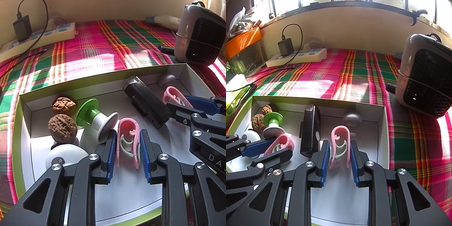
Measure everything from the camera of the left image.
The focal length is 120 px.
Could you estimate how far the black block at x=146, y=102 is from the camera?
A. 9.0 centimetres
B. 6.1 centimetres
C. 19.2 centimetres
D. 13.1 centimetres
D
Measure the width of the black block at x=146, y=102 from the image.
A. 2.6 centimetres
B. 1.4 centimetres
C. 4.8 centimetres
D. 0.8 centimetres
A
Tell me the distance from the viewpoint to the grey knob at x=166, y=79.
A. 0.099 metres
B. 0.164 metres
B
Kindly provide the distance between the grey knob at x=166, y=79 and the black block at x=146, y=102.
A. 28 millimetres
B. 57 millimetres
B
